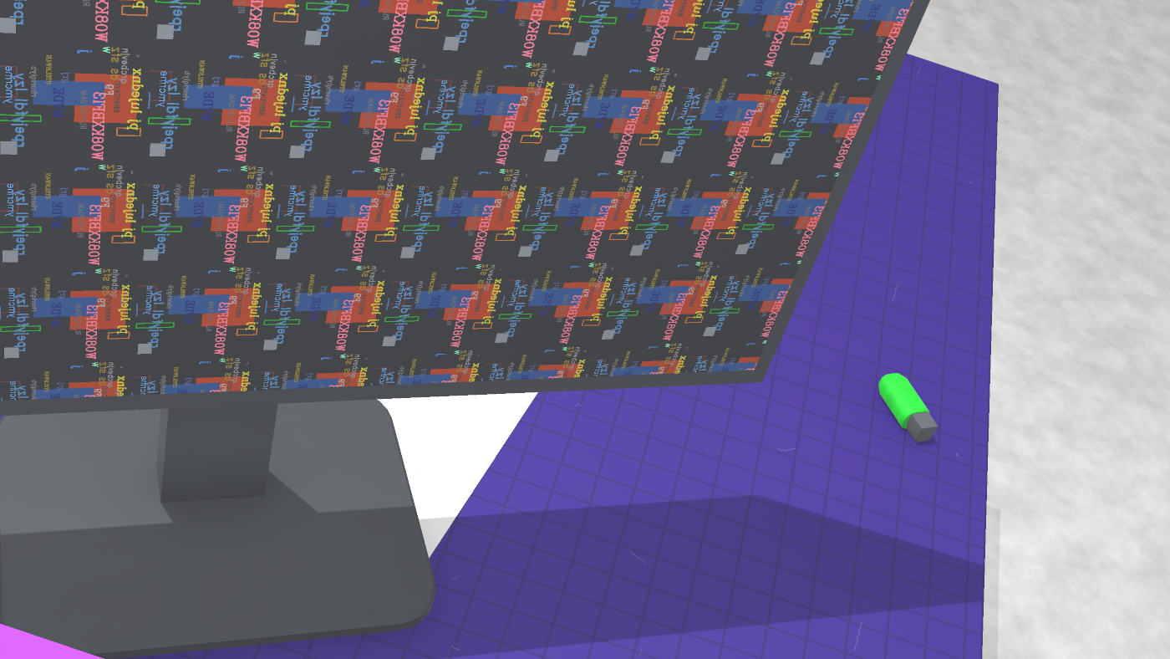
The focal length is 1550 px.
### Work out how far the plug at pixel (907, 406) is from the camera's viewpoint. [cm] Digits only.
102.3

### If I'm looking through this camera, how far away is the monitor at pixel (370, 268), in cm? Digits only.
73.9

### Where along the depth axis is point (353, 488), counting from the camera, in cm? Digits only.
86.8

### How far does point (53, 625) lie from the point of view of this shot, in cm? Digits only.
76.0

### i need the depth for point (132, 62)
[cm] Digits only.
62.4

